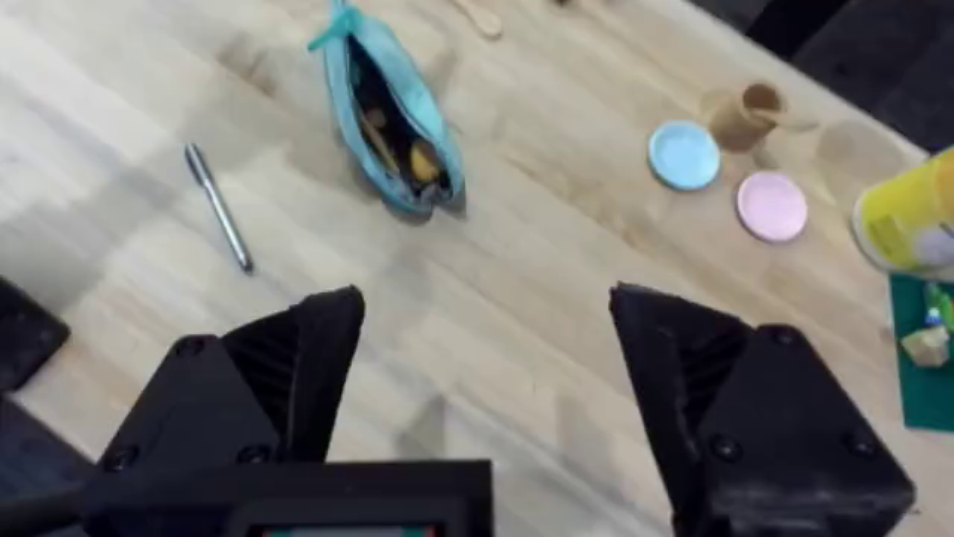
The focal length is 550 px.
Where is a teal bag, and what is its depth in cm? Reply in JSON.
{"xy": [395, 134], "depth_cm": 54.8}
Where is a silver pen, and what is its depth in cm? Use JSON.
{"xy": [194, 155], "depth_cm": 54.3}
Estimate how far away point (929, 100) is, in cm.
174.8
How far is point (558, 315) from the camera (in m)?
0.548
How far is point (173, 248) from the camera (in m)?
0.526
